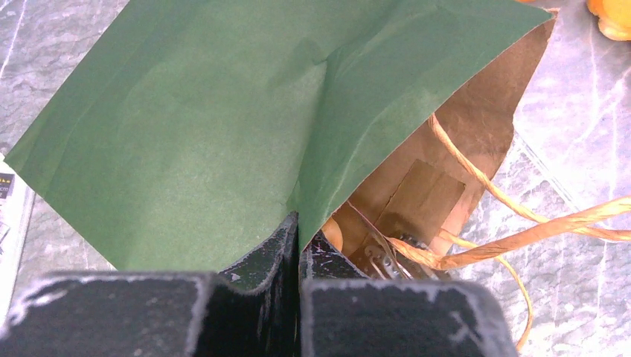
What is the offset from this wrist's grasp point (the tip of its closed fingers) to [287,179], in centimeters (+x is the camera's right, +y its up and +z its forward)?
(-1.0, 1.8, 3.9)

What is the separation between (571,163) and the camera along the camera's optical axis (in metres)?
0.324

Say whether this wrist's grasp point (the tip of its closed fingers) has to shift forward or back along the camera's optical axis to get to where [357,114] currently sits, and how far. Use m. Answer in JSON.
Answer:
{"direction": "back", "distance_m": 0.018}

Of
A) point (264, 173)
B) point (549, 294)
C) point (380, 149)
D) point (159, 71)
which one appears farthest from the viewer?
point (549, 294)

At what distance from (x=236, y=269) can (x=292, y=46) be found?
16.2cm

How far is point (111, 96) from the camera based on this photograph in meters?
0.218

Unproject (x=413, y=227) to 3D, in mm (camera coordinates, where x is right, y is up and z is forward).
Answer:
(73, -34, 237)

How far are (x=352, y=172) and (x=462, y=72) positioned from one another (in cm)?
5.5

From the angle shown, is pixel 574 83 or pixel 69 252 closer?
pixel 69 252

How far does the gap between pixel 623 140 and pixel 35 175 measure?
524mm

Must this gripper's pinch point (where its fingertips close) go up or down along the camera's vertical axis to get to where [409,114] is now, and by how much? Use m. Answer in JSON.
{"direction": "up", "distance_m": 0.042}

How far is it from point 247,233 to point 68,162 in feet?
0.442

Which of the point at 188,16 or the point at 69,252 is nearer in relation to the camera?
the point at 188,16

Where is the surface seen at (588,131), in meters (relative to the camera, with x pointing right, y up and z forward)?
(0.284, 0.051, 0.329)

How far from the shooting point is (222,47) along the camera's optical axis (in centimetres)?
21.6

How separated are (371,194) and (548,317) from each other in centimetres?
22.5

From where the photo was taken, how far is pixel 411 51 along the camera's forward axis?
0.137 meters

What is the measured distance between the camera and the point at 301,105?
0.194m

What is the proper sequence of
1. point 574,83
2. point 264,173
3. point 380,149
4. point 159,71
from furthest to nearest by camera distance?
1. point 574,83
2. point 159,71
3. point 264,173
4. point 380,149

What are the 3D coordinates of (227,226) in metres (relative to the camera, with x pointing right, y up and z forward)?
(-0.052, -0.027, 0.190)

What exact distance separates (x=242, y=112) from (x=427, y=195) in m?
0.143

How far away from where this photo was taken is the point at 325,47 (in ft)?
0.640

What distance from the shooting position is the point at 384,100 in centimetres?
12.6

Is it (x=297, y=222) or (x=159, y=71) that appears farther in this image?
(x=159, y=71)

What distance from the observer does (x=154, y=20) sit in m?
0.229

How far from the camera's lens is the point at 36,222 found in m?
0.313

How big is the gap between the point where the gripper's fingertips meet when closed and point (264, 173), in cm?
5.4
